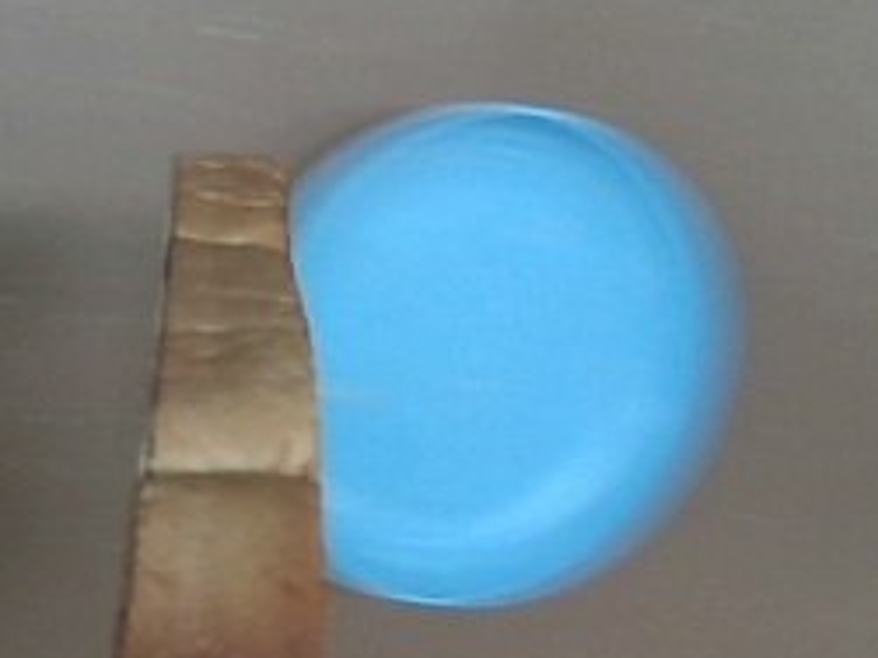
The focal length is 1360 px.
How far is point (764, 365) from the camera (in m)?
0.590
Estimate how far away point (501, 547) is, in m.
0.560
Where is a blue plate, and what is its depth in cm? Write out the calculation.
Pixel: (512, 271)
Edges: (496, 105), (549, 588)
Size in pixels = √((549 - 496)² + (588 - 105)²) = 486 px
True size ≈ 19.8 cm
Depth = focal length · true size / size in pixels = 1360 · 19.8 / 486 = 55.4 cm
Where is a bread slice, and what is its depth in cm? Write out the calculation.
Pixel: (218, 656)
Edges: (130, 557), (324, 584)
Size in pixels = √((324 - 130)² + (584 - 557)²) = 196 px
True size ≈ 1.8 cm
Depth = focal length · true size / size in pixels = 1360 · 1.8 / 196 = 12.5 cm
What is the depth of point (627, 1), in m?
0.526
